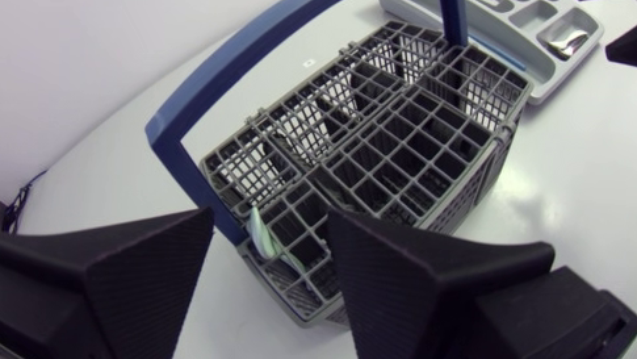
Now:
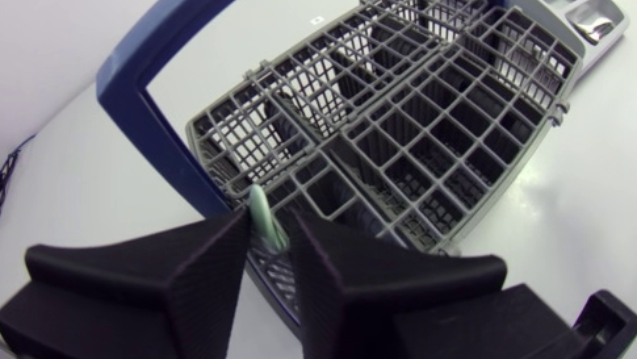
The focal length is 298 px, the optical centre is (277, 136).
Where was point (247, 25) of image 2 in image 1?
hidden
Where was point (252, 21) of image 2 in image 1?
hidden
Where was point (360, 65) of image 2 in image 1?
[338, 108]
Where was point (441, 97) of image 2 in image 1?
[403, 130]
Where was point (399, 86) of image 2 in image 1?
[367, 124]
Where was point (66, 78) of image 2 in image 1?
[77, 116]
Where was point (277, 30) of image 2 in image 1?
[274, 74]
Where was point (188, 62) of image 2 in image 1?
hidden
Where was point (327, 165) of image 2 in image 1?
[310, 189]
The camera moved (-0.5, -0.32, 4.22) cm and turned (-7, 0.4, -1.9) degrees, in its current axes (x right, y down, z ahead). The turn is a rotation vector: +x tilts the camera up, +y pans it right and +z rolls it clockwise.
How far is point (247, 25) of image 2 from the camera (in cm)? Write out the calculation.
Same point in image 1: hidden, so can't triangulate
Depth by eye ≈ 45.7 cm
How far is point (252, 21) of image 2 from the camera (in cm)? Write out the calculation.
Same point in image 1: hidden, so can't triangulate
Depth by eye ≈ 45.7 cm
